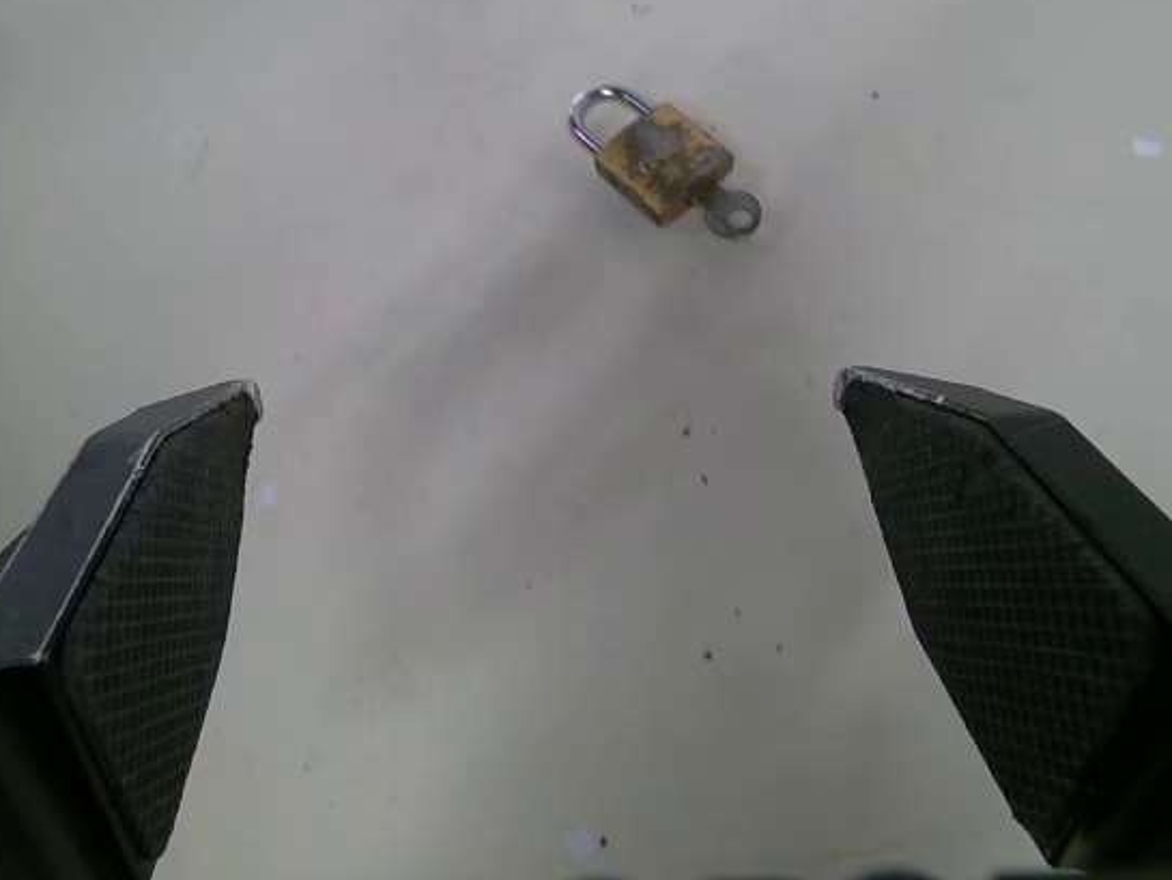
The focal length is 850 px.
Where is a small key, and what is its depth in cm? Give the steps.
Position in the image: (732, 216)
Endpoints: (706, 214), (760, 214)
Span in the image = 760 − 706 = 54 px
Real span ≈ 1.1 cm
Distance from the camera = focal length × real span / span in the image = 850 × 1.1 / 54 = 17.3 cm
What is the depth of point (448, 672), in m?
0.151
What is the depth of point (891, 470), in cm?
9.2
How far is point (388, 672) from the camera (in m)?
0.153
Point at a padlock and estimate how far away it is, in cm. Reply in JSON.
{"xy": [656, 160], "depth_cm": 18.8}
